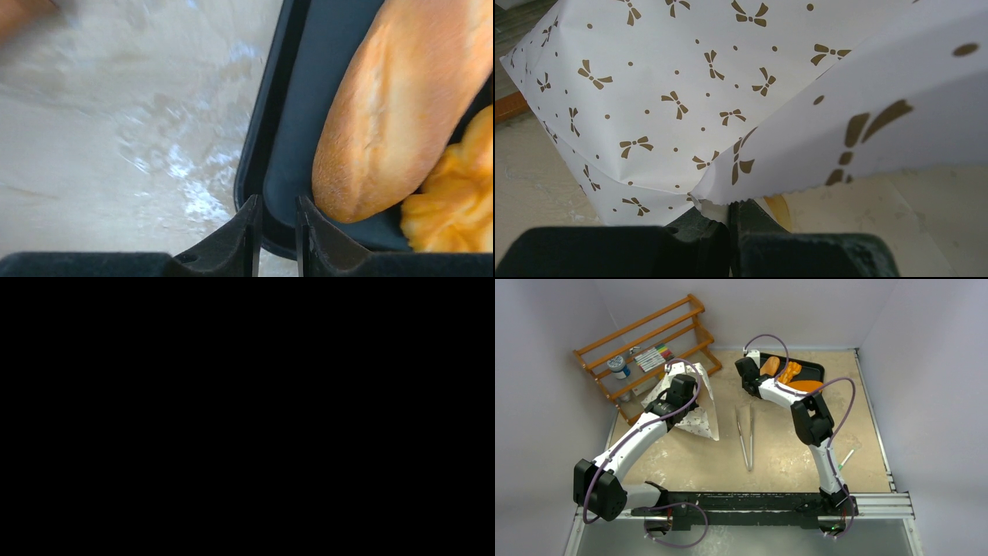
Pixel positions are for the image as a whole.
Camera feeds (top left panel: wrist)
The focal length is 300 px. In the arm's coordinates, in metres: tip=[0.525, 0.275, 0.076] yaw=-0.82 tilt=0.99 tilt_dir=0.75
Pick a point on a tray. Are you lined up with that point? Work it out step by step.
Tray: pixel (258, 161)
Going straight down, the gripper lands at: (279, 200)
Error right in the picture ≈ -0.014 m
Error up in the picture ≈ 0.025 m
Picture right, in the arm's axes = (cos(yaw), sin(yaw)) = (cos(-0.82), sin(-0.82)) = (0.682, -0.731)
Picture up, in the arm's axes = (-sin(yaw), cos(yaw)) = (0.731, 0.682)
Move = error right × picture right + error up × picture up = -0.014 × (0.682, -0.731) + 0.025 × (0.731, 0.682) = (0.009, 0.027) m
Target = tip + move = (0.525, 0.275) + (0.009, 0.027) = (0.534, 0.302) m
Distance to move = √(0.009² + 0.027²) = 0.028 m
Lined up (within 0.02 m)? 0.028 ≥ 0.02, so no
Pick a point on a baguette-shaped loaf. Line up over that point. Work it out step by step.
Baguette-shaped loaf: pixel (400, 109)
Going straight down, the gripper lands at: (279, 200)
Error right in the picture ≈ 0.062 m
Error up in the picture ≈ 0.046 m
Picture right, in the arm's axes = (cos(yaw), sin(yaw)) = (cos(-0.82), sin(-0.82)) = (0.682, -0.731)
Picture up, in the arm's axes = (-sin(yaw), cos(yaw)) = (0.731, 0.682)
Move = error right × picture right + error up × picture up = 0.062 × (0.682, -0.731) + 0.046 × (0.731, 0.682) = (0.076, -0.014) m
Target = tip + move = (0.525, 0.275) + (0.076, -0.014) = (0.601, 0.261) m
Distance to move = √(0.076² + (-0.014)²) = 0.077 m
Lined up before the move (within 0.02 m)? 0.077 ≥ 0.02, so no
